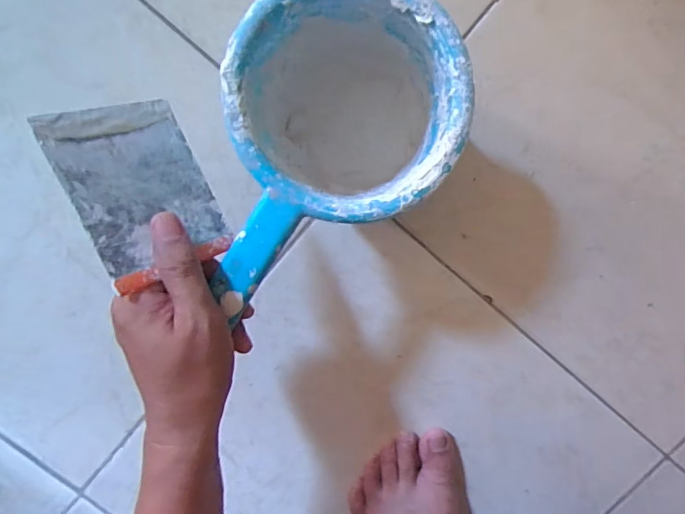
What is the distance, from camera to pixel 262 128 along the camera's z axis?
0.312 m

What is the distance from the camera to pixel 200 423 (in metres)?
0.288

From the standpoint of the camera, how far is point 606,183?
0.388 m

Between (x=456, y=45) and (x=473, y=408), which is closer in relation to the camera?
(x=456, y=45)

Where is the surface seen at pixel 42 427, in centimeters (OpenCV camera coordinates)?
(-30.6, 17.4, 49.8)

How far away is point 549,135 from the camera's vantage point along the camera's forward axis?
38.4 centimetres

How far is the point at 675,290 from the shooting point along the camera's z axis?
400 millimetres

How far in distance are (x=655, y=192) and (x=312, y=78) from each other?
0.994ft

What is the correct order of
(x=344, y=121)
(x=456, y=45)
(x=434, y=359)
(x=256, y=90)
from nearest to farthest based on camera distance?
1. (x=456, y=45)
2. (x=256, y=90)
3. (x=344, y=121)
4. (x=434, y=359)

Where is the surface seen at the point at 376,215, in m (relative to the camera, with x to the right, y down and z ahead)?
(0.021, -0.025, 0.283)

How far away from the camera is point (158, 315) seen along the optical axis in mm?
273

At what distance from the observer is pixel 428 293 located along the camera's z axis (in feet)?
1.367

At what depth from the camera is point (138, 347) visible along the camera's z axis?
0.267 meters

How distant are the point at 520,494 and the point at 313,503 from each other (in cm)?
20.2

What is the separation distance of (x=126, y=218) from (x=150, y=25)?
0.207 metres

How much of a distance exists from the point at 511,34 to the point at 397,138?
12.4 cm

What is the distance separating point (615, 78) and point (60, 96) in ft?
1.470

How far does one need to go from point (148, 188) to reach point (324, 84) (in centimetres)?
16.5

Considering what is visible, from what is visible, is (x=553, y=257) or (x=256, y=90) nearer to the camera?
(x=256, y=90)

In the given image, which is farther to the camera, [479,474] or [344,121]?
[479,474]

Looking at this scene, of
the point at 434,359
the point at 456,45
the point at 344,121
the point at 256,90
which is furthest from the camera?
the point at 434,359

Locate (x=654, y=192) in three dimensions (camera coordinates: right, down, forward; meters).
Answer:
(0.266, -0.055, 0.385)

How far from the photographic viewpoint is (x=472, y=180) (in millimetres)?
394
